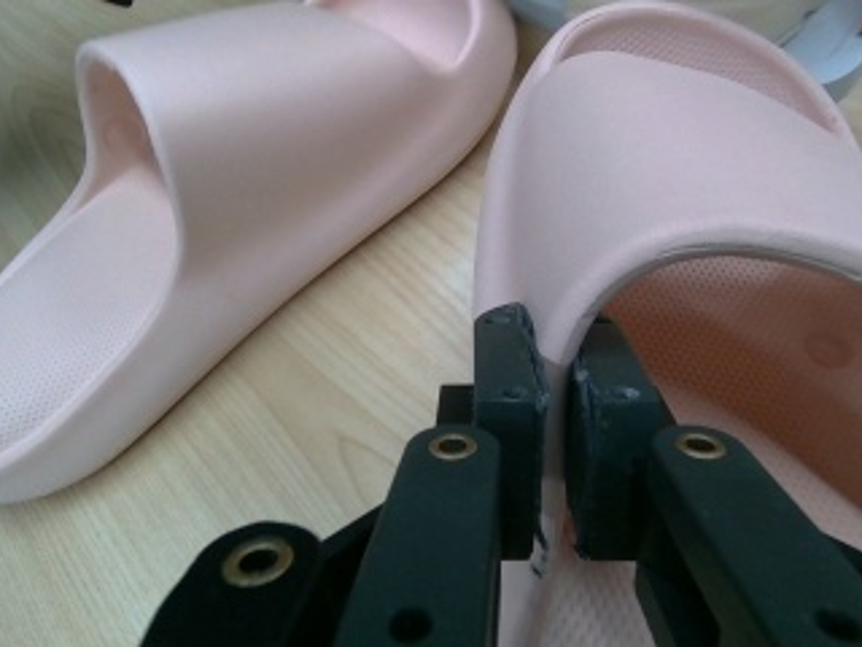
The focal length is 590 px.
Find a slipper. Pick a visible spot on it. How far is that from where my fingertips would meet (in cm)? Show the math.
Where the fingertips would meet: pixel (540, 357), depth ≈ 11.2 cm
Slipper: pixel (284, 114), depth ≈ 17.5 cm
Forward = object depth - fingertip depth = 17.5 - 11.2 = 6.3 cm
Right of the fingertips ≈ -7.2 cm
Down from the fingertips ≈ -6.9 cm
Straight-line distance = √(forward² + right² + down²) = √(6.3² + (-7.2)² + (-6.9)²) = 11.8 cm
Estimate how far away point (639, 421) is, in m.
0.07
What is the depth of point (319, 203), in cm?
19.7
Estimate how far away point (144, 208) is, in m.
0.22
